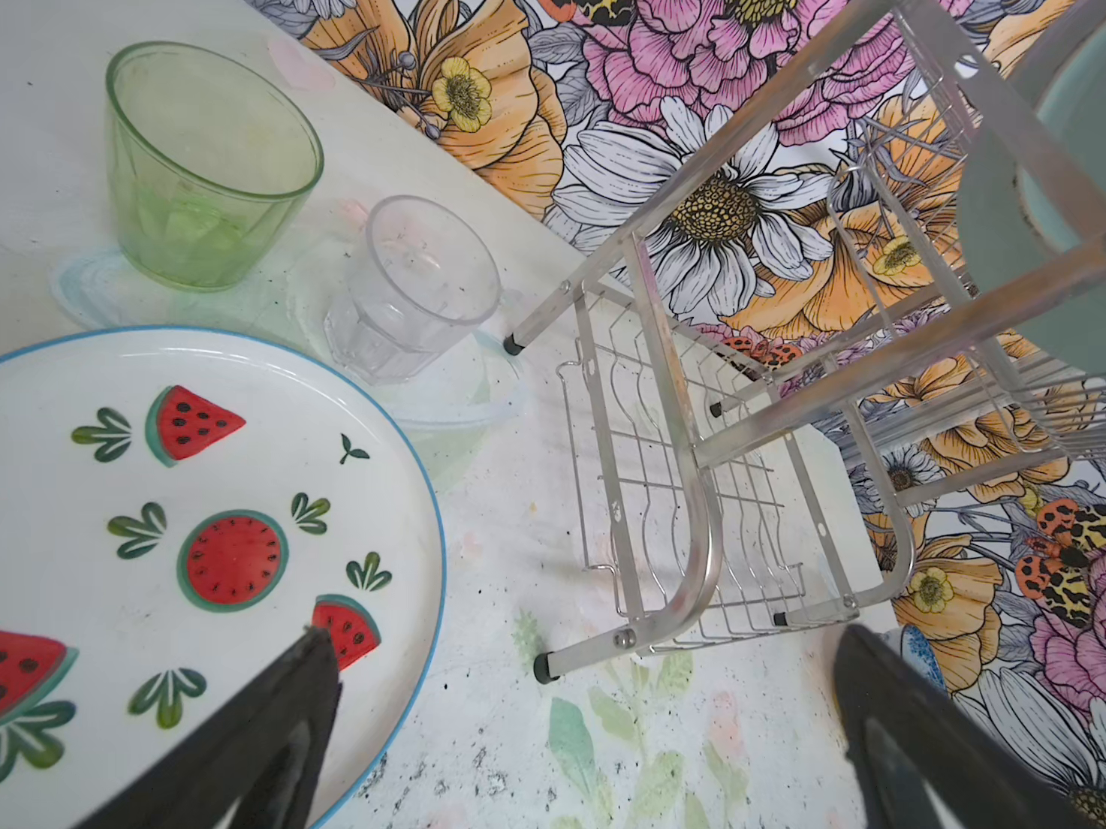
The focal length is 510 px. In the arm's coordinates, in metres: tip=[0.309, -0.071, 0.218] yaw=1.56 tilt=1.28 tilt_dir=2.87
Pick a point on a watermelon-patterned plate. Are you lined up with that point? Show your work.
Watermelon-patterned plate: pixel (159, 498)
Spot straight below the gripper: (255, 766)
Gap right in the image ≈ -0.076 m
Gap up in the image ≈ 0.080 m
Image right, in the arm's axes = (cos(yaw), sin(yaw)) = (cos(1.56), sin(1.56)) = (0.011, 1.000)
Image up, in the arm's axes = (-sin(yaw), cos(yaw)) = (-1.000, 0.011)
Move = gap right × image right + gap up × image up = -0.076 × (0.011, 1.000) + 0.080 × (-1.000, 0.011) = (-0.081, -0.075) m
New position = tip + move = (0.309, -0.071) + (-0.081, -0.075) = (0.228, -0.146) m
Length of the move = √((-0.081)² + (-0.075)²) = 0.110 m
Lined up (within 0.02 m)? 0.110 ≥ 0.02, so no
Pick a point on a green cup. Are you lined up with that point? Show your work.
Green cup: pixel (189, 100)
Spot straight below the gripper: (255, 766)
Gap right in the image ≈ -0.145 m
Gap up in the image ≈ 0.234 m
Image right, in the arm's axes = (cos(yaw), sin(yaw)) = (cos(1.56), sin(1.56)) = (0.011, 1.000)
Image up, in the arm's axes = (-sin(yaw), cos(yaw)) = (-1.000, 0.011)
Move = gap right × image right + gap up × image up = -0.145 × (0.011, 1.000) + 0.234 × (-1.000, 0.011) = (-0.236, -0.142) m
New position = tip + move = (0.309, -0.071) + (-0.236, -0.142) = (0.073, -0.213) m
Length of the move = √((-0.236)² + (-0.142)²) = 0.275 m
Lined up (within 0.02 m)? 0.275 ≥ 0.02, so no
